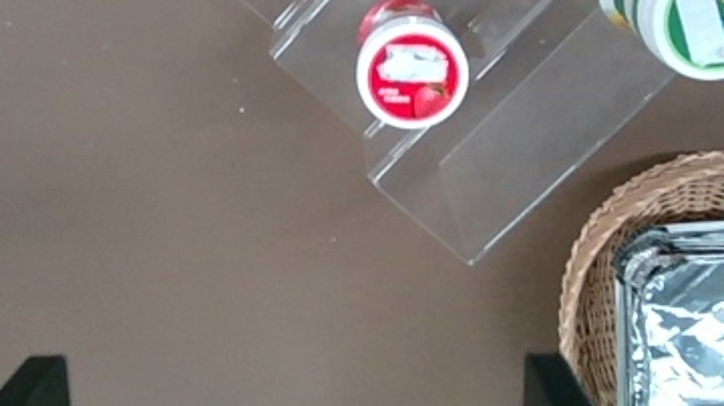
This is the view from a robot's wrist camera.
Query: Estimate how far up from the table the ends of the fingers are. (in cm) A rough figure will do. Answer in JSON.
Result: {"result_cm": 40}
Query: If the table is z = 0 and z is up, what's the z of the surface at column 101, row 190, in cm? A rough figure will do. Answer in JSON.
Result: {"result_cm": 0}
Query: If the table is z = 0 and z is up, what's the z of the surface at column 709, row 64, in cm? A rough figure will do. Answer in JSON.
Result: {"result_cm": 23}
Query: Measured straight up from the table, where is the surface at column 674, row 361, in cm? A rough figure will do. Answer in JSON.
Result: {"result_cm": 9}
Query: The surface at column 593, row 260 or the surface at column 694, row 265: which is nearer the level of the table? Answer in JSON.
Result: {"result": "surface at column 593, row 260"}
